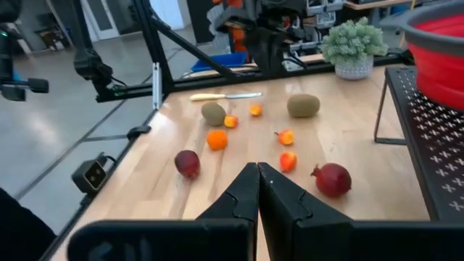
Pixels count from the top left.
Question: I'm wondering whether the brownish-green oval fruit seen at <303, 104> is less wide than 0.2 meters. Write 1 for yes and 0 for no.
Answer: 1

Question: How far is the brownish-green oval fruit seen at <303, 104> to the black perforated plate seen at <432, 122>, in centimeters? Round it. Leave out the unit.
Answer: 29

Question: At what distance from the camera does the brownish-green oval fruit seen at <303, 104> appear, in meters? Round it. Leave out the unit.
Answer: 0.51

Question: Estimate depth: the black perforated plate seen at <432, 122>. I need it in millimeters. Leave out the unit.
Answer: 230

